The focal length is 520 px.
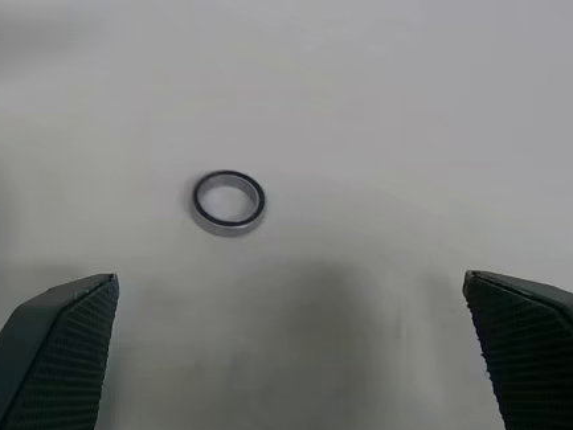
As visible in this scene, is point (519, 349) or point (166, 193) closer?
point (519, 349)

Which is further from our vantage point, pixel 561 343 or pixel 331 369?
pixel 331 369

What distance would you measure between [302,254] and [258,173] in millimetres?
28

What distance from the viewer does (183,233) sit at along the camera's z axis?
13.0 centimetres

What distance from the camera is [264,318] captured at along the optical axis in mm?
121

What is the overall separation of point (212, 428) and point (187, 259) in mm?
40

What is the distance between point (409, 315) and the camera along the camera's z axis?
0.412ft

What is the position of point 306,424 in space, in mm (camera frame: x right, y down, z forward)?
(4, 44, 108)

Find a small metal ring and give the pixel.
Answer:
(228,201)

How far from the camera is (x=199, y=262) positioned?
0.126 meters

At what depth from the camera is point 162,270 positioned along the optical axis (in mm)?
122

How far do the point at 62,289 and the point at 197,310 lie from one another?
4.1 cm

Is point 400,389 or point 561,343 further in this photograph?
point 400,389

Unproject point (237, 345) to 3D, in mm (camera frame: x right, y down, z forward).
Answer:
(-11, 29, 115)

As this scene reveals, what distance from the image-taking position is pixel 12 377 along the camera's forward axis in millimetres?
58

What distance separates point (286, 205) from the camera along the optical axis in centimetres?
14.1

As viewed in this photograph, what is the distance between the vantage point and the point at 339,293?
0.127m

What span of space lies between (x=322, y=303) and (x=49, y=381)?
7.3 centimetres
